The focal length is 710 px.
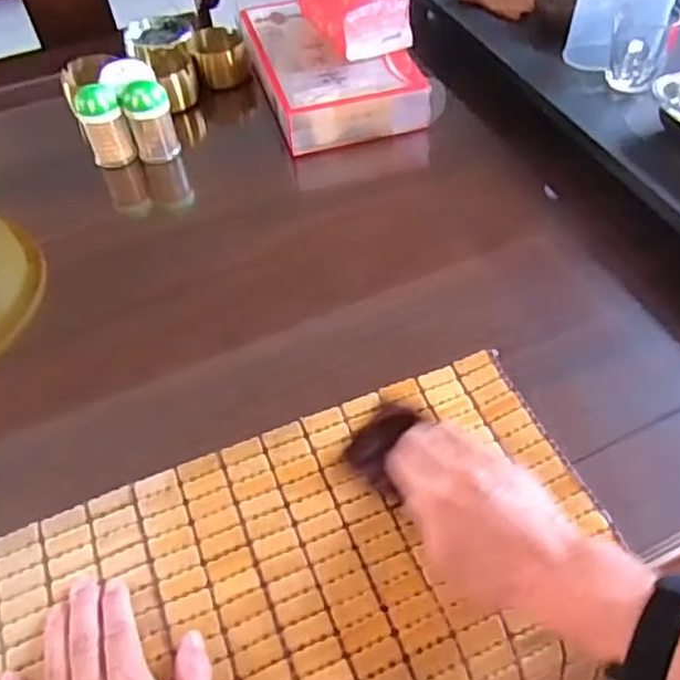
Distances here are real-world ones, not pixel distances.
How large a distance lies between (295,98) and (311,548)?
51.1 cm

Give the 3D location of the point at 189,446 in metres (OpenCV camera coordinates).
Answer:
(-0.120, 0.085, 0.579)

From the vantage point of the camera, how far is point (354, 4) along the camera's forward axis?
0.795 m

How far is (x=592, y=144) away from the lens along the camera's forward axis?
0.713 m

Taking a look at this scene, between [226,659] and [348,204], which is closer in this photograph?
[226,659]

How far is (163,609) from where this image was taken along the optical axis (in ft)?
1.610

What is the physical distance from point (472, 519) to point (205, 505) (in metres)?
0.208

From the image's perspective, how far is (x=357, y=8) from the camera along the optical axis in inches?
31.05

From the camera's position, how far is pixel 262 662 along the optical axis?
18.27 inches

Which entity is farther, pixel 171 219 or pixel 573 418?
pixel 171 219

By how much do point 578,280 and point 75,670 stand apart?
0.507 meters

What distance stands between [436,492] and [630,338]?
0.892ft

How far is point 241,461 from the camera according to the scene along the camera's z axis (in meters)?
0.557

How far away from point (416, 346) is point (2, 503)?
0.362 meters

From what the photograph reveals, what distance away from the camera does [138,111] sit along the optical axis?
77.8 cm

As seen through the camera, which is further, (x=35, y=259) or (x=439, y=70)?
(x=439, y=70)

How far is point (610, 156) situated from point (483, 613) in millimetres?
463

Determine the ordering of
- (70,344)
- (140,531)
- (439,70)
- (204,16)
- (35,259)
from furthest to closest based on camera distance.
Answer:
(204,16) → (439,70) → (35,259) → (70,344) → (140,531)

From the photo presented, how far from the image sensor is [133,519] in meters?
0.536

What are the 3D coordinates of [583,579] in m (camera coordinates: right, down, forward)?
(0.134, 0.132, 0.386)

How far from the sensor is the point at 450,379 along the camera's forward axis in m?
0.589

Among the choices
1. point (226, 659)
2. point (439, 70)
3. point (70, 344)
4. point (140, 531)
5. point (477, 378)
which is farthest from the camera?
point (439, 70)

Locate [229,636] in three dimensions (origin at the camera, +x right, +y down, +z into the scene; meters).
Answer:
(-0.072, 0.194, 0.477)
